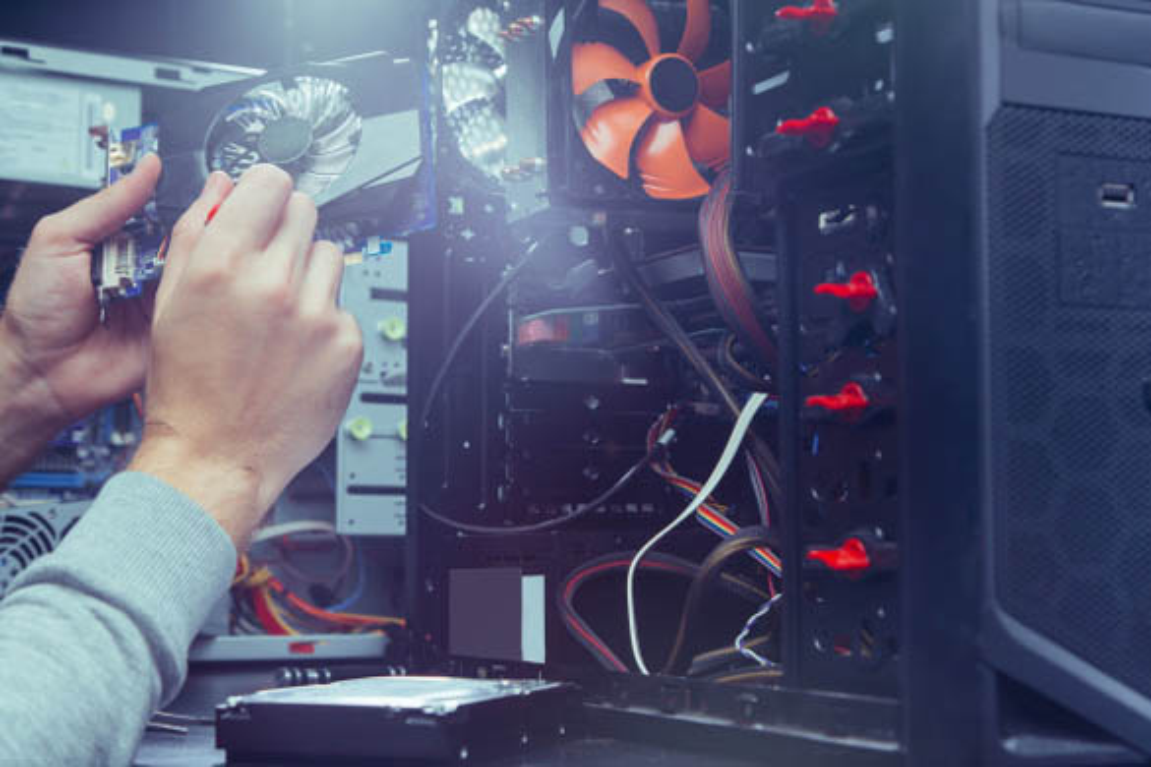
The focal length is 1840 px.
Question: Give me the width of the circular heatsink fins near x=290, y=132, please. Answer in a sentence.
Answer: I'd estimate 8.5 cm.

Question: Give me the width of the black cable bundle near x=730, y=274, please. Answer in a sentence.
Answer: I'd estimate 1.9 cm.

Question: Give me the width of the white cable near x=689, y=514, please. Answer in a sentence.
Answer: I'd estimate 0.6 cm.

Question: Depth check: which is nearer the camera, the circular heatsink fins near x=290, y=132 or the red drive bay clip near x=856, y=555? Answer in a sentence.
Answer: The nearer one is the red drive bay clip.

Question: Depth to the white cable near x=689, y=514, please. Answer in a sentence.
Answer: The camera is 112.1 cm from the white cable near x=689, y=514.

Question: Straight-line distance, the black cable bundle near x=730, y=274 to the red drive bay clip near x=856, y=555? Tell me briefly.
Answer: roughly 20.8 cm

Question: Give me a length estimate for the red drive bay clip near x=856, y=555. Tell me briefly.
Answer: Looks like 4.2 cm.

